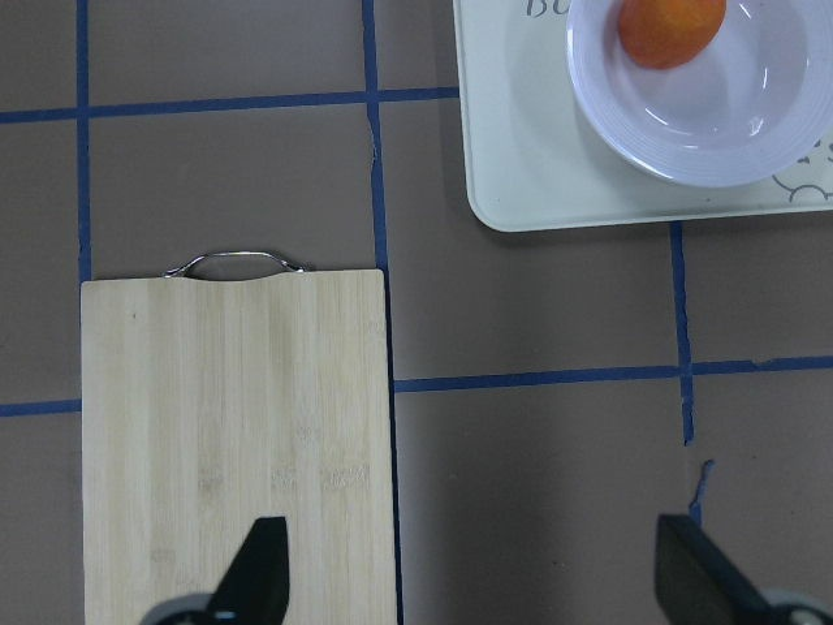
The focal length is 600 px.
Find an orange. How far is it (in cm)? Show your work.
Pixel: (670, 29)
Edges: (618, 35), (716, 35)
Size in pixels = 716 − 618 = 98 px
Actual size ≈ 7.0 cm
Distance from the camera = focal length × actual size / size in pixels = 600 × 7.0 / 98 = 42.9 cm
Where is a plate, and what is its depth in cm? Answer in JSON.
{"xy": [743, 130], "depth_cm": 49.3}
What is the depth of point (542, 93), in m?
0.495
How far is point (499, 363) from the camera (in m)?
0.484
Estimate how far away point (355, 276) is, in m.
0.479
